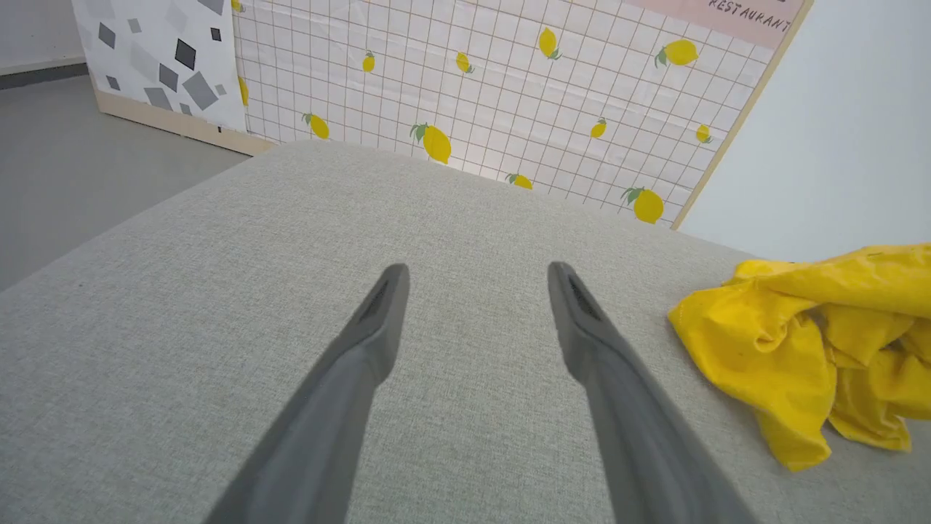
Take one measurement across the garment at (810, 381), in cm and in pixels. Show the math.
Real span ≈ 12.1 cm
Edges: (797, 263), (820, 462)
Apparent span = √((820 − 797)² + (462 − 263)²) = 200 px
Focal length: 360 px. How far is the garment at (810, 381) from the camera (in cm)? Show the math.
Distance = focal length × real span ÷ apparent span = 360 × 12.1 ÷ 200 = 21.8 cm
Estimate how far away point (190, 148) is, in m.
1.07
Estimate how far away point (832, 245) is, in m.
1.06
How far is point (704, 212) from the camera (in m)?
1.09
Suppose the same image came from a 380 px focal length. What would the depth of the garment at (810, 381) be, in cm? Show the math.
Distance = focal length × real span ÷ apparent span = 380 × 12.1 ÷ 200 = 23.0 cm
